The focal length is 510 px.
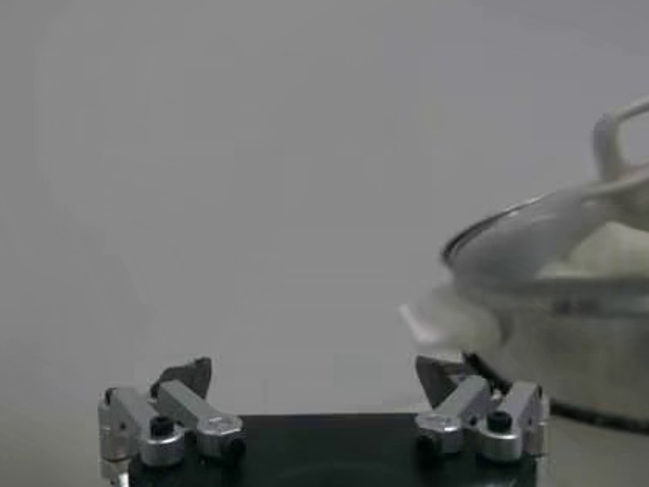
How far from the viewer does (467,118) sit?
0.601m

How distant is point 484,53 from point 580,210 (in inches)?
9.94

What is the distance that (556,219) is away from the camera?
1.372ft

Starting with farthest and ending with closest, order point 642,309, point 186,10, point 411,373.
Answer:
point 411,373
point 186,10
point 642,309

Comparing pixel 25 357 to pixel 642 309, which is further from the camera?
pixel 25 357

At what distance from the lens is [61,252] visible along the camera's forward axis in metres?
0.599

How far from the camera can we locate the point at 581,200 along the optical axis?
431mm

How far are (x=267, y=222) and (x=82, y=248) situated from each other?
22.8cm

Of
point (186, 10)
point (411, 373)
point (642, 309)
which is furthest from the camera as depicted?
point (411, 373)

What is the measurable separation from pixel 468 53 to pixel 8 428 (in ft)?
2.388

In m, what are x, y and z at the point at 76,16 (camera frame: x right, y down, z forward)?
(-0.288, -0.263, 0.569)

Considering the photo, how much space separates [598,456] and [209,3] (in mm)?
560

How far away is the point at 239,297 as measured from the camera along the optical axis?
61.4 cm

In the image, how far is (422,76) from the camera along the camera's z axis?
1.943 feet

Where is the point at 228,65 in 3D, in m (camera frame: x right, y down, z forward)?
(-0.112, -0.205, 0.583)

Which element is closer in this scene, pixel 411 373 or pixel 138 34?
pixel 138 34

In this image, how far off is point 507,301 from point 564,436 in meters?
0.072

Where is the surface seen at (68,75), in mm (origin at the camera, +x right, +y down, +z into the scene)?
(-301, -198, 577)

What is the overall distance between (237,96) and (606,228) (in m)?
0.399

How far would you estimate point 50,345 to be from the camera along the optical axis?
61.1cm

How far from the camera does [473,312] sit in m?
0.294

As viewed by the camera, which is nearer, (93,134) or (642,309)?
(642,309)

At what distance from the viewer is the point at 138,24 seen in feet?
1.881
